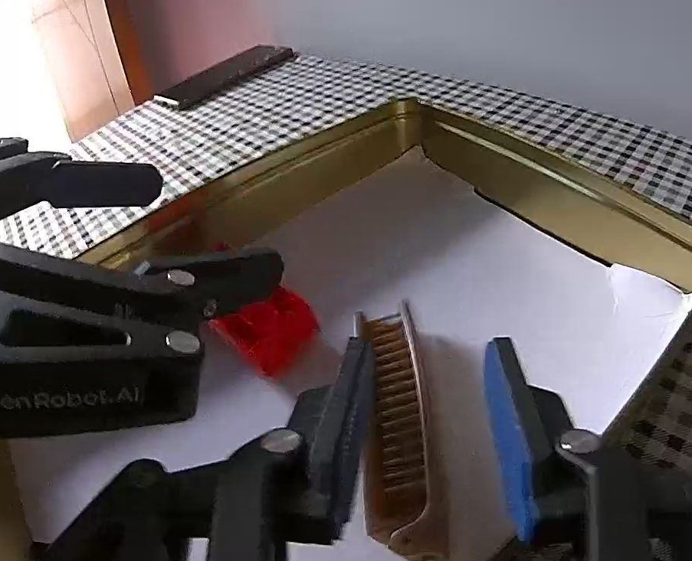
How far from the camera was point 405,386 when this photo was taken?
6.24 inches

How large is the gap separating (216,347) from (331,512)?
14.5cm

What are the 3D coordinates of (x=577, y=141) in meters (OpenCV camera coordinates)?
(0.160, -0.096, 0.288)

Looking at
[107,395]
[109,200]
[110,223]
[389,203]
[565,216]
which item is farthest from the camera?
[110,223]

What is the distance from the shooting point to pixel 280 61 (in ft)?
1.60

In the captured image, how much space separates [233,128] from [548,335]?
1.003 ft

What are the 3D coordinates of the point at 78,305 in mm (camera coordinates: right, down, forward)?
(-63, 7, 97)

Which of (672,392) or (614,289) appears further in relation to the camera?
(614,289)

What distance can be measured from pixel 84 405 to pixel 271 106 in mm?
365

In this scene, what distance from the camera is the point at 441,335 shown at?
7.44 inches

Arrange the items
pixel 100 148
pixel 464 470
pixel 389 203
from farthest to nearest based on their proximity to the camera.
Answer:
pixel 100 148
pixel 389 203
pixel 464 470

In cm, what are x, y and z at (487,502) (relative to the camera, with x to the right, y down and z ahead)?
(4.3, 7.4, 13.7)

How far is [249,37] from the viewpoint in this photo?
59.8 centimetres

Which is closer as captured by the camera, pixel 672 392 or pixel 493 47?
pixel 672 392

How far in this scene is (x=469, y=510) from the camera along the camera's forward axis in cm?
13.6

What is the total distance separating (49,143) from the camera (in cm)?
133.2

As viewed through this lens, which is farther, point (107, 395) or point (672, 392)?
point (672, 392)

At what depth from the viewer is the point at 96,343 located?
85 millimetres

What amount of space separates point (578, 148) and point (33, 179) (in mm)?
310

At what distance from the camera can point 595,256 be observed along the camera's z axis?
198mm

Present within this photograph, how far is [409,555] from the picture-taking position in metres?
0.12

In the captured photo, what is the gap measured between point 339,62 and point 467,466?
1.416ft
